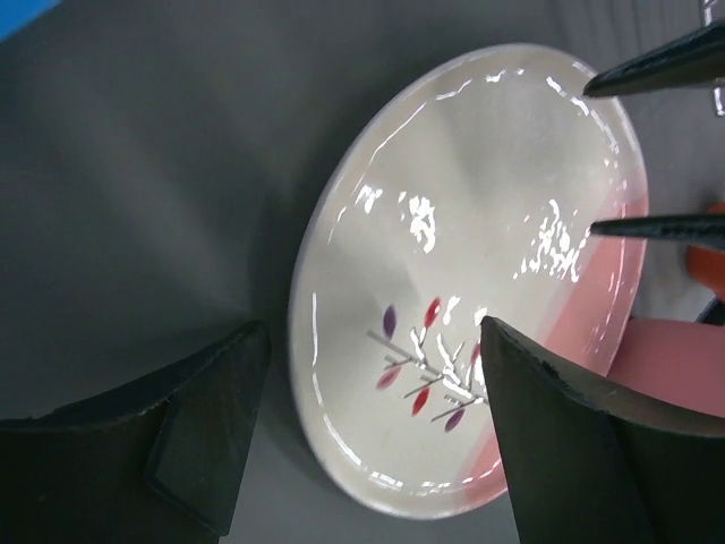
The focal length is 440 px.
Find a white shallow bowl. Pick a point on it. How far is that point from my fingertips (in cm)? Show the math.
Where the fingertips would meet: pixel (370, 329), depth ≈ 14.9 cm
White shallow bowl: pixel (457, 210), depth ≈ 17.6 cm
Ahead = object depth − fingertip depth = 17.6 − 14.9 = 2.7 cm
Right of the fingertips ≈ 3.4 cm
Down from the fingertips ≈ -4.4 cm
Straight-line distance = √(ahead² + right² + down²) = √(2.7² + 3.4² + (-4.4)²) = 6.2 cm
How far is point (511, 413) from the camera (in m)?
0.114
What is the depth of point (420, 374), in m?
0.187
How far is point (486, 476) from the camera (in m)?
0.229
